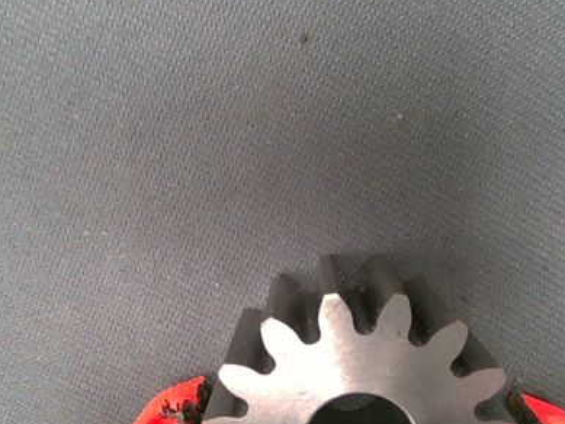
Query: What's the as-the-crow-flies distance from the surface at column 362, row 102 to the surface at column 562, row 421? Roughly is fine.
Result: I'd say 2in.
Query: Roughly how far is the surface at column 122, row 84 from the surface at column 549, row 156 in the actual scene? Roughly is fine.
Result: About 3in, straight-line.
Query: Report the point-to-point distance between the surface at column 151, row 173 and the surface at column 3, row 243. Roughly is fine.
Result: roughly 1in
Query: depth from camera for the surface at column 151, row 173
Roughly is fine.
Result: It's roughly 4in from the lens.
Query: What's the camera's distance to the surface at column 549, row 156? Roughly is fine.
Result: The camera is 4in from the surface at column 549, row 156.
